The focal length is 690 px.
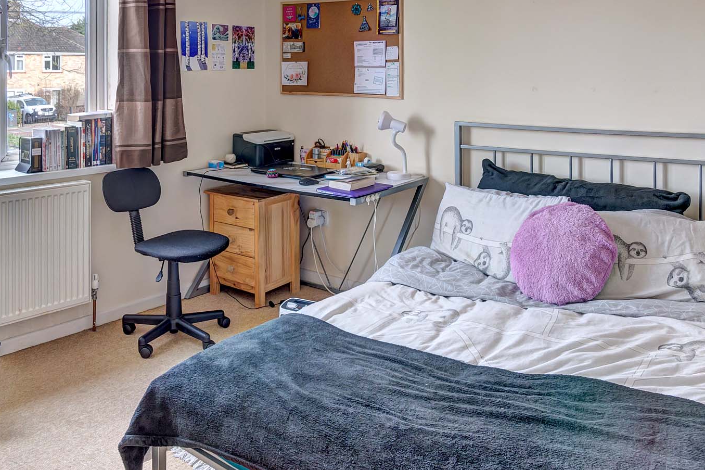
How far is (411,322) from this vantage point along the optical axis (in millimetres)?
2540

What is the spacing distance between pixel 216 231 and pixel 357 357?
226 centimetres

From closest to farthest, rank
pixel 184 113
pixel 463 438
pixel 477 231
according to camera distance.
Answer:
pixel 463 438 → pixel 477 231 → pixel 184 113

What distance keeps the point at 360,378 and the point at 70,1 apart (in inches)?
107

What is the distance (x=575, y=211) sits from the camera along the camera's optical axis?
115 inches

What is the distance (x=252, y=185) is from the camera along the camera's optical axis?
13.1 feet

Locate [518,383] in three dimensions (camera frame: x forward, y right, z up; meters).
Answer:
(2.05, 0.47, -0.42)

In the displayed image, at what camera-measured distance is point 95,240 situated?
370cm

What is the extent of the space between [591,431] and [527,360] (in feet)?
1.49

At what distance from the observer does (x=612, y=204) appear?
314 cm

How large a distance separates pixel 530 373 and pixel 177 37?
2.76 meters

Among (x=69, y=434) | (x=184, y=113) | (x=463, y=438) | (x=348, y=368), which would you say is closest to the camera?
(x=463, y=438)

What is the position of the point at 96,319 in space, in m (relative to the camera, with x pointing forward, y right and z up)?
(3.77, -1.43, -0.47)

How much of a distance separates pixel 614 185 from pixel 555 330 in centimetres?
109

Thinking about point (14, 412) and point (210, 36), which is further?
point (210, 36)

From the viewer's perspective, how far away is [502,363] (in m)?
2.22

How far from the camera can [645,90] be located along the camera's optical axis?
3319 millimetres

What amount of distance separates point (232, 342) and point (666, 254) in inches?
68.9

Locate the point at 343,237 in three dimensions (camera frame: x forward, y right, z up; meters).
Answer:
(4.38, -0.06, -0.01)

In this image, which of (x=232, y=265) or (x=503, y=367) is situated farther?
(x=232, y=265)

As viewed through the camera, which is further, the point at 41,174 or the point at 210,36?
the point at 210,36

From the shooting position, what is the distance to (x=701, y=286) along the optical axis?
2.77 metres

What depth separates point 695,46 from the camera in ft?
10.4
